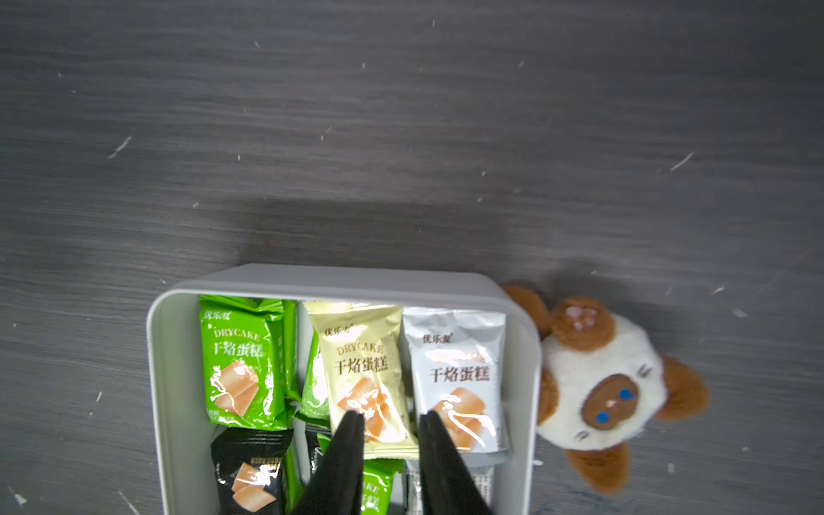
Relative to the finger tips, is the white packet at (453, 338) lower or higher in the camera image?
The white packet at (453, 338) is higher in the camera image.
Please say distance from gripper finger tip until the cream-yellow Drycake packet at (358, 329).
I'd put it at 67 mm.
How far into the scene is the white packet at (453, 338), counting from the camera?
I'd estimate 154 mm.
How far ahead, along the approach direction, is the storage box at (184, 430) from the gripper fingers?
36 mm in the pointing direction.
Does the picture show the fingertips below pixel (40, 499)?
No.
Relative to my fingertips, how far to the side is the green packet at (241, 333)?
That's 89 mm left.
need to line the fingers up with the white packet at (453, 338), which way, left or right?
Going by the photo, right.
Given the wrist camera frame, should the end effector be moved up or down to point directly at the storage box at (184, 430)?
It has to go down to point at the storage box at (184, 430).
